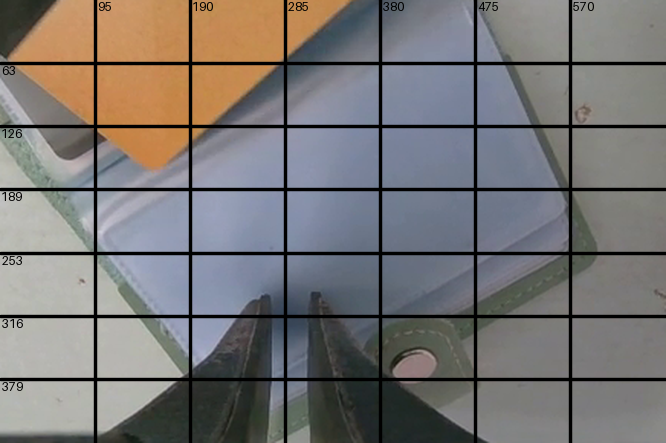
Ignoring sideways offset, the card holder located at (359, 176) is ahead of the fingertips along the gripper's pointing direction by 1.9 centimetres.
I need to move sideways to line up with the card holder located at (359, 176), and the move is 1.6 centimetres to the right.
